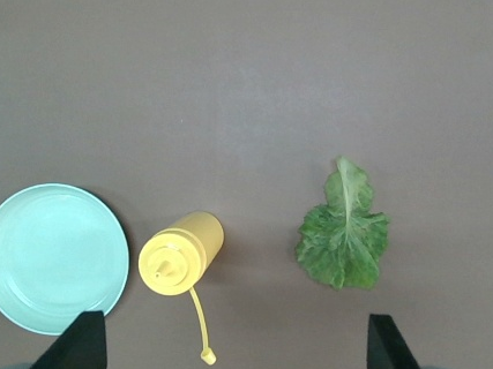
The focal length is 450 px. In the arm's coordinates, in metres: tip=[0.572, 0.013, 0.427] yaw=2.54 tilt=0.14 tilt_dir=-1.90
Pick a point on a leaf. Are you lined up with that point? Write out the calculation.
Leaf: at (343, 242)
Spot straight below the gripper: (272, 214)
Offset right in the picture ≈ 0.090 m
Offset up in the picture ≈ -0.036 m
Picture right, in the arm's axes = (cos(yaw), sin(yaw)) = (cos(2.54), sin(2.54)) = (-0.824, 0.566)
Picture up, in the arm's axes = (-sin(yaw), cos(yaw)) = (-0.566, -0.824)
Move = offset right × picture right + offset up × picture up = 0.090 × (-0.824, 0.566) + (-0.036) × (-0.566, -0.824) = (-0.054, 0.081) m
New position = tip + move = (0.572, 0.013) + (-0.054, 0.081) = (0.518, 0.094) m
Length of the move = √((-0.054)² + 0.081²) = 0.097 m
Lined up (within 0.02 m)? 0.097 ≥ 0.02, so no
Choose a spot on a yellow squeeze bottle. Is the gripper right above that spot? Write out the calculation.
Yellow squeeze bottle: at (177, 256)
Spot straight below the gripper: (272, 214)
Offset right in the picture ≈ -0.087 m
Offset up in the picture ≈ -0.023 m
Picture right, in the arm's axes = (cos(yaw), sin(yaw)) = (cos(2.54), sin(2.54)) = (-0.824, 0.566)
Picture up, in the arm's axes = (-sin(yaw), cos(yaw)) = (-0.566, -0.824)
Move = offset right × picture right + offset up × picture up = -0.087 × (-0.824, 0.566) + (-0.023) × (-0.566, -0.824) = (0.085, -0.030) m
New position = tip + move = (0.572, 0.013) + (0.085, -0.030) = (0.657, -0.017) m
Length of the move = √(0.085² + (-0.030)²) = 0.090 m
Lined up (within 0.02 m)? 0.090 ≥ 0.02, so no
